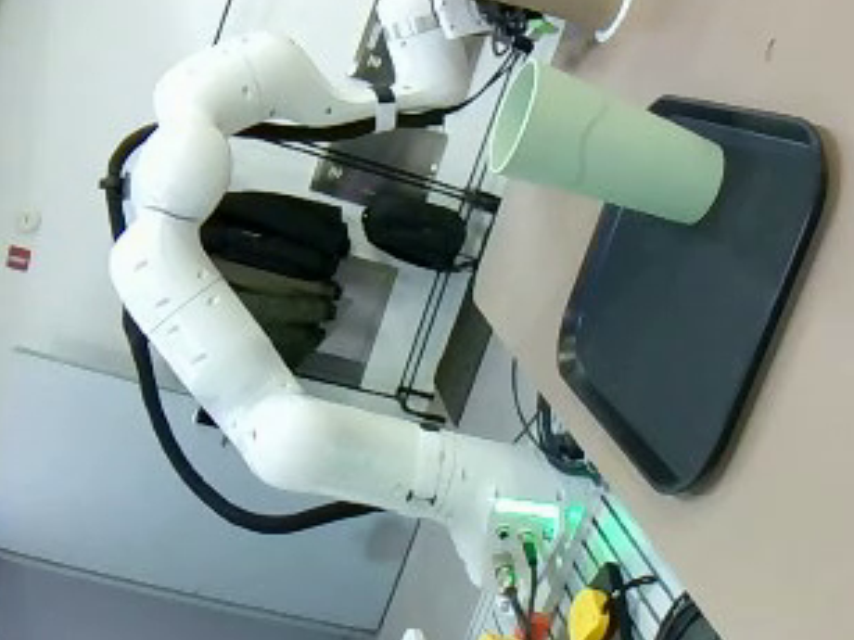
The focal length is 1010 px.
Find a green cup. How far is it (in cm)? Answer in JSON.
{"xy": [563, 134], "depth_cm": 66.5}
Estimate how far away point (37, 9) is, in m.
3.732
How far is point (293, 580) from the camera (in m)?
4.603
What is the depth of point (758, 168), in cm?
67.6
